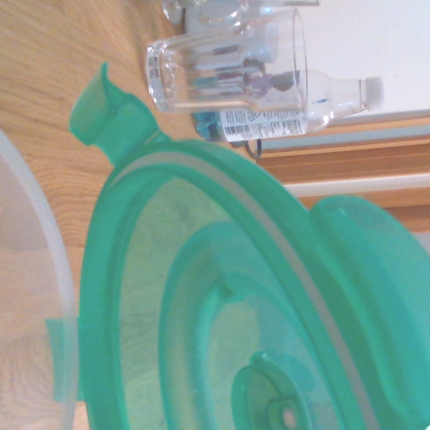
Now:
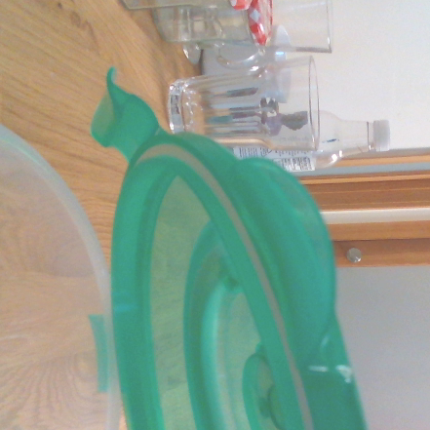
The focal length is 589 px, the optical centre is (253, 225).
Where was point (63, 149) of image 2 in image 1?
[23, 114]
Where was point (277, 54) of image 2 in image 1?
[264, 10]
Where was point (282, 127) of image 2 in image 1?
[269, 88]
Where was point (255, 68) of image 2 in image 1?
[238, 24]
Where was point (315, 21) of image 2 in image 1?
out of view
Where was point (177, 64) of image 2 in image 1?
[156, 24]
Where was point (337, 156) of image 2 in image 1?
[329, 117]
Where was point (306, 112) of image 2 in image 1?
[293, 71]
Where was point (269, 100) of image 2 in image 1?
[252, 59]
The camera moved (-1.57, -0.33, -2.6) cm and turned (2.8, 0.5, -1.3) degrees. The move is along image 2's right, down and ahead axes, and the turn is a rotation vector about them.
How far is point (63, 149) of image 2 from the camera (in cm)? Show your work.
Same point in image 1: (23, 114)
Lens distortion: small
With the camera's turn undone = (23, 114) rotated by (-2.8, -0.5, 1.3) degrees = (21, 138)
Disparity in x = 21 - 63 = -42 px
Pixels from centre = 21 - 253 = -232 px
Depth = (focal length * move right - pixels from centre * move ahead) / disparity = (589 * (-1.57) - (-232) * (-2.6)) / (-42) = (-924.73 - 603.2) / (-42) = -1527.93 / (-42) = 36.4 cm
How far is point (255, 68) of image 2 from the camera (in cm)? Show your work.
Same point in image 1: (238, 24)
Lens distortion: small
With the camera's turn undone = (238, 24) rotated by (-2.8, -0.5, 1.3) degrees = (237, 55)
Disparity in x = 237 - 255 = -18 px
Pixels from centre = 237 - 253 = -16 px
Depth = (focal length * move right - pixels from centre * move ahead) / disparity = (589 * (-1.57) - (-16) * (-2.6)) / (-18) = (-924.73 - 41.6) / (-18) = -966.33 / (-18) = 53.7 cm
